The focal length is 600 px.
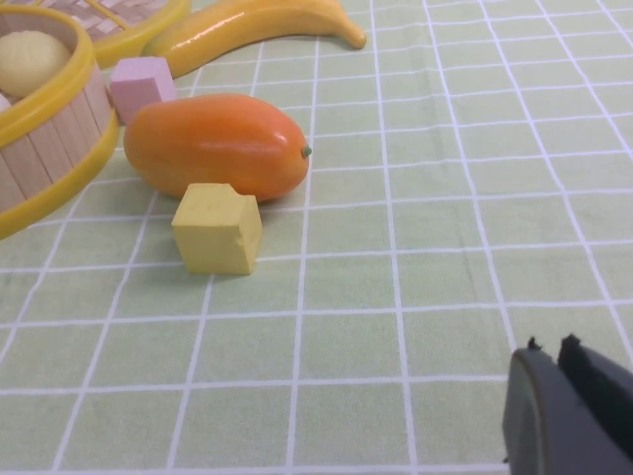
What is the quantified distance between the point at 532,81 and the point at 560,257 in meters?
0.173

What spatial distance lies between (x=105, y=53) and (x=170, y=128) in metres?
0.205

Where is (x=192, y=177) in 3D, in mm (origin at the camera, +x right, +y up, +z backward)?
(-69, 34, -333)

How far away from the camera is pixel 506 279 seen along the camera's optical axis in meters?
0.289

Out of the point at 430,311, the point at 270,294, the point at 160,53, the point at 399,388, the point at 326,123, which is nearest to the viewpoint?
the point at 399,388

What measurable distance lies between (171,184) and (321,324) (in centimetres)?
12.8

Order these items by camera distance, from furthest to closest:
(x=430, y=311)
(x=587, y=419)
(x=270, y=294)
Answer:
(x=270, y=294)
(x=430, y=311)
(x=587, y=419)

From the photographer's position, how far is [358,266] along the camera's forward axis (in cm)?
30.7

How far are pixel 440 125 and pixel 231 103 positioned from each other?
141 mm

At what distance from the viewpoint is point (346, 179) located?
36.2 cm

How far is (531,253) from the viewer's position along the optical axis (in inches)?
11.81

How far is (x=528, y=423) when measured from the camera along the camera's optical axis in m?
0.089

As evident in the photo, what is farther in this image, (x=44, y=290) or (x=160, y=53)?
(x=160, y=53)

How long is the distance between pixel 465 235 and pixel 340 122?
139mm

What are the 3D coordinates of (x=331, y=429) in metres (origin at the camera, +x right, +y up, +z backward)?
(0.006, -0.078, -0.242)

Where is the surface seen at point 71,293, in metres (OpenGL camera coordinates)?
(-0.130, -0.030, -0.317)

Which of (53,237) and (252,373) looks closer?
(252,373)

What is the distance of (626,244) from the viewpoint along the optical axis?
0.296 meters

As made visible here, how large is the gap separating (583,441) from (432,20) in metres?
0.479

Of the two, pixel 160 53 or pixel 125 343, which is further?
pixel 160 53

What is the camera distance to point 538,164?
35.0cm

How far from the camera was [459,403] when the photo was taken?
243mm

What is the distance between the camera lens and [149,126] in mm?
348
